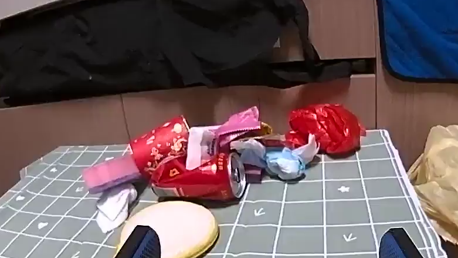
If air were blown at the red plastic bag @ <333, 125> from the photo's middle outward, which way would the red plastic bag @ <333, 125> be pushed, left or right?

right

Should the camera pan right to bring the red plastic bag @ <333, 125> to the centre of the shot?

yes

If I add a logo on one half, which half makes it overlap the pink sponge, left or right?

left

